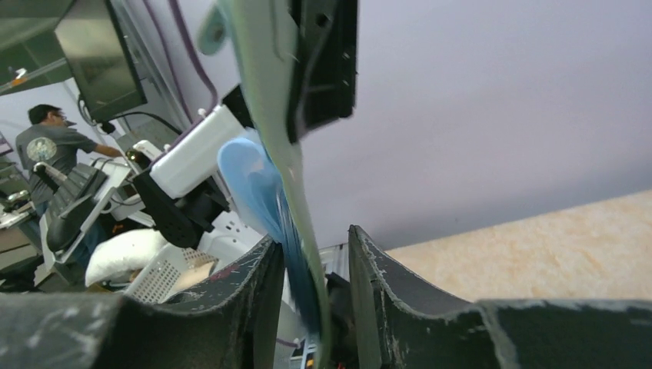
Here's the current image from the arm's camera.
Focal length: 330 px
Looking at the surface at (30, 99) and the surface at (134, 207), the one further back is the surface at (30, 99).
The camera's distance to the surface at (609, 287) comes out to 50.9 centimeters.
The depth of the surface at (283, 337) is 64.4 centimeters.
Seen from the camera, the surface at (547, 40) lies at a depth of 59.3 centimeters.
From the viewpoint of this photo, the surface at (306, 240) is 13.3 centimeters away.
As far as I can tell, the surface at (474, 256) is 66.3 centimeters from the camera.
